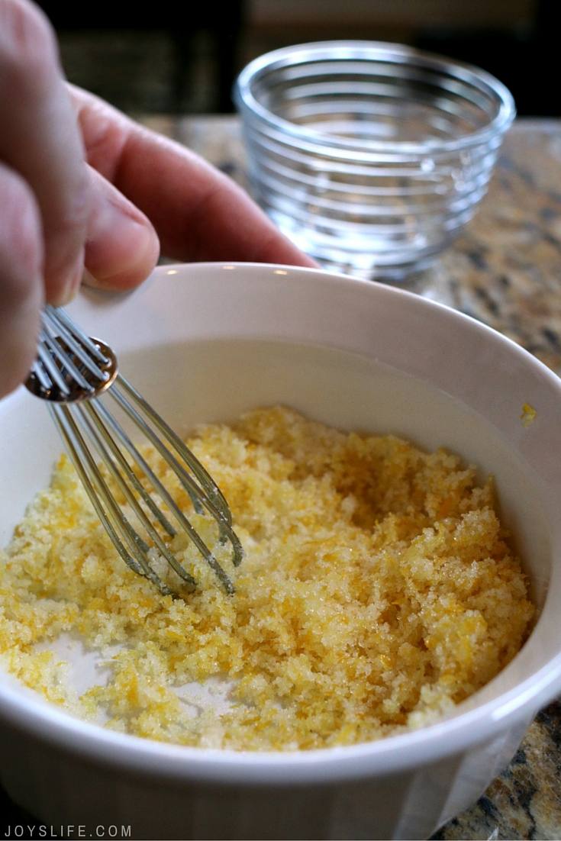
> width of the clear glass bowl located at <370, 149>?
approx. 79 mm
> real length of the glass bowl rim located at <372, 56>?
approx. 92 mm
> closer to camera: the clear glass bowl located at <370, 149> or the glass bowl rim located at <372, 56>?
the clear glass bowl
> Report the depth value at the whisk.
approx. 234 mm
